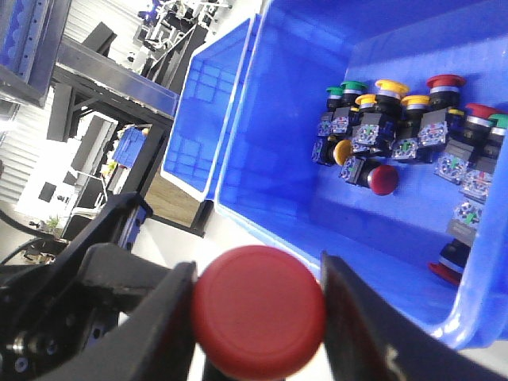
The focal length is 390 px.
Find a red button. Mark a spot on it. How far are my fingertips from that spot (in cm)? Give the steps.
Where the fingertips would meet: pixel (261, 288), depth ≈ 11.7 cm
Red button: pixel (383, 182), depth ≈ 47.2 cm
Forward = object depth - fingertip depth = 47.2 - 11.7 = 35.5 cm
Right of the fingertips ≈ 15.6 cm
Down from the fingertips ≈ -3.0 cm
Distance = √(forward² + right² + down²) = √(35.5² + 15.6² + (-3.0)²) = 38.9 cm
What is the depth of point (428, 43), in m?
0.488
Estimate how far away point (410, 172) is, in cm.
46.9
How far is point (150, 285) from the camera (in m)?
0.164
